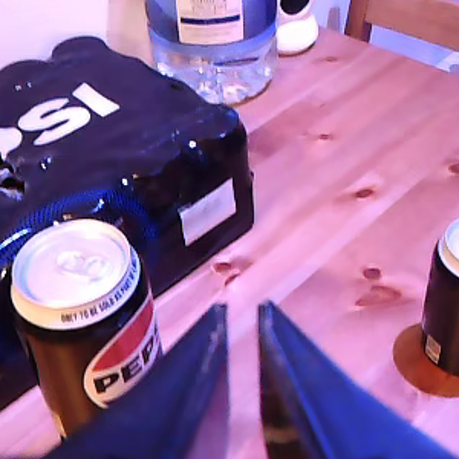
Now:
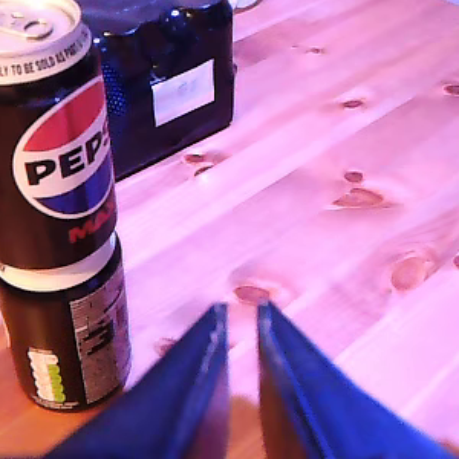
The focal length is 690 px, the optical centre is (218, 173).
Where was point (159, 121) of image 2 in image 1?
[189, 241]
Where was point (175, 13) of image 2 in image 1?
[193, 144]
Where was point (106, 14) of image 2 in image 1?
[132, 154]
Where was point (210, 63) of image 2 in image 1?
[229, 181]
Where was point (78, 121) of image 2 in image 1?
[136, 338]
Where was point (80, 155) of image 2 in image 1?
[137, 361]
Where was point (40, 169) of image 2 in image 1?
[106, 381]
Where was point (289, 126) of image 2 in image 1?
[307, 223]
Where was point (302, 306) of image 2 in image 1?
hidden
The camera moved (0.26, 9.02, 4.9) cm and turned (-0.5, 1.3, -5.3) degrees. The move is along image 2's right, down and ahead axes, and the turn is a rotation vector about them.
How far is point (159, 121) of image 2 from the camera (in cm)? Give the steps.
Match in image 1: (189, 241)
Lens distortion: small
With the camera's turn undone = (189, 241) rotated by (0.5, -1.3, 5.3) degrees = (167, 231)
Disparity in y = 231 - 121 = 110 px
Pixels from centre = 231 - 173 = 58 px
Depth = (focal length * move down - pixels from centre * move ahead) / disparity = (690 * 9.02 - 58 * 4.9) / 110 = (6223.8 - 284.2) / 110 = 5939.6 / 110 = 54.0 cm
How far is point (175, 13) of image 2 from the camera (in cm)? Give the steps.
Match in image 1: (193, 144)
Lens distortion: small
With the camera's turn undone = (193, 144) rotated by (0.5, -1.3, 5.3) degrees = (180, 135)
Disparity in y = 135 - 13 = 122 px
Pixels from centre = 135 - 173 = -38 px
Depth = (focal length * move down - pixels from centre * move ahead) / disparity = (690 * 9.02 - (-38) * 4.9) / 122 = (6223.8 - (-186.2)) / 122 = 6410 / 122 = 52.5 cm
